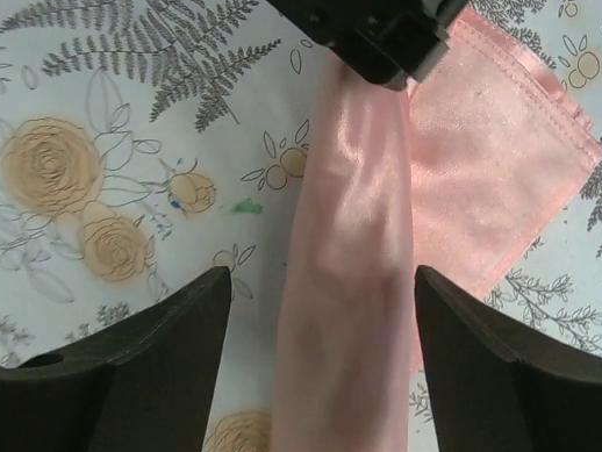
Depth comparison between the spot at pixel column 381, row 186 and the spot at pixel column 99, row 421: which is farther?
The spot at pixel column 381, row 186 is further away.
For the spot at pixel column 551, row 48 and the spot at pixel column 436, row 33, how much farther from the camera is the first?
Close to 0.102 m.
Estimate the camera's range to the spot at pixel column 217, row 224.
0.192 m, roughly.
